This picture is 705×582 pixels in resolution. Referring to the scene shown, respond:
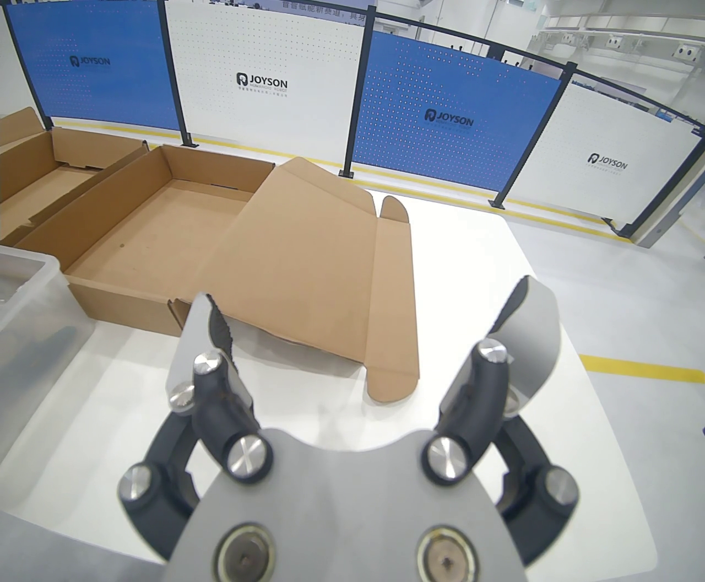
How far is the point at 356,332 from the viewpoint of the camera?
31.5 centimetres

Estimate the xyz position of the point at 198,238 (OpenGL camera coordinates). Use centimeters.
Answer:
(-23.3, 6.5, -39.5)

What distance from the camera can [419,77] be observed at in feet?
6.224

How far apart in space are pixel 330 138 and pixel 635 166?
2673 mm

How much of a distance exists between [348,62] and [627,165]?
2.498m

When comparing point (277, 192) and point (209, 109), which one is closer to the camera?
point (277, 192)

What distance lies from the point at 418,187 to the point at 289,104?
1.326 meters

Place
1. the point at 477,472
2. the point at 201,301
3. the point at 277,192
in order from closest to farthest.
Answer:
1. the point at 201,301
2. the point at 477,472
3. the point at 277,192

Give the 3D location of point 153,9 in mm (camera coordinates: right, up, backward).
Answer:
(-1439, 1980, -1680)

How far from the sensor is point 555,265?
6.290 feet

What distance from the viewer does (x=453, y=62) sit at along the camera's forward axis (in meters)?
1.799

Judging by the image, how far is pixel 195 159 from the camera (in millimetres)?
466

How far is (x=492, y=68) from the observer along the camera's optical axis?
1.789m

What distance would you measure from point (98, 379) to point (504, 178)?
2874 millimetres

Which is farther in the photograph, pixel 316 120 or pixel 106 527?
pixel 316 120

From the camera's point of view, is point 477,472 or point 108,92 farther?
point 108,92

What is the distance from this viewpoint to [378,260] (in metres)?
0.418

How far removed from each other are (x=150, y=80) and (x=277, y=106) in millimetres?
1080

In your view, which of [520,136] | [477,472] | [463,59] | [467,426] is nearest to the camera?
[467,426]

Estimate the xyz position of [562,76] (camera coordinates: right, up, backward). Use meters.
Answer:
(1.531, 1.484, -1.764)

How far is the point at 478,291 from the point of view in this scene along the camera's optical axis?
41.5 centimetres

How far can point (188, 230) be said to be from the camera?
40.3 centimetres

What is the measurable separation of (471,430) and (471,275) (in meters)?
0.412
